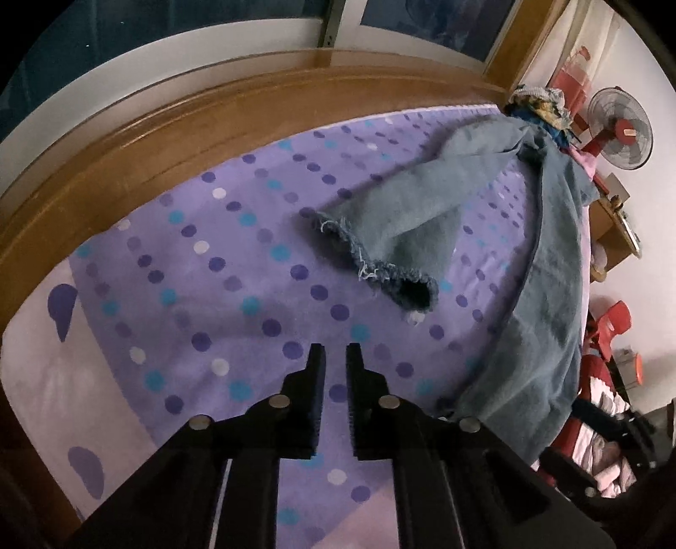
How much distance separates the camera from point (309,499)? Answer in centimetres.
11.9 centimetres
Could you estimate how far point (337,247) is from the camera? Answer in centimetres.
20.3 centimetres
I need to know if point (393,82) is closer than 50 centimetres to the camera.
yes
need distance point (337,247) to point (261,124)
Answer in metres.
0.143 metres
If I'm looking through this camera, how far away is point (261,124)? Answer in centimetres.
20.7 centimetres
